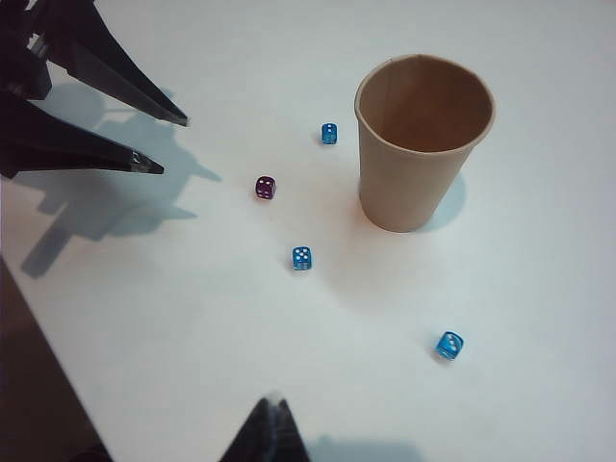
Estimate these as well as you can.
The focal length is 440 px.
### quick check: pixel 439,82 or pixel 419,155 closer to cam? Format: JSON
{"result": "pixel 419,155"}

### Find the depth of pixel 16,270. (Unit: millimetres) No need to be exact. Format: JSON
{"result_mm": 290}

### I need to know which is nearer the camera, pixel 243,116 or pixel 76,45. Format: JSON
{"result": "pixel 76,45"}

### Can you tell how far pixel 532,265 is from the camera, in millimetres? No need to be exact. Format: JSON
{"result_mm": 288}

### What distance is pixel 532,225 from the camera at, in millimetres? No need to be exact. Format: JSON
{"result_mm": 304}

### So how far is pixel 532,225 from pixel 439,82, in millimetres? No need to be exact. Format: JSON
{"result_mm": 122}

### Please estimate how far pixel 76,45 lies from pixel 419,155. (Unit: millimetres) No need to be exact. Format: JSON
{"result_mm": 187}

### How far off is pixel 243,116 from pixel 16,270, in millimetres? No need to be exact. Format: JSON
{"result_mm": 197}

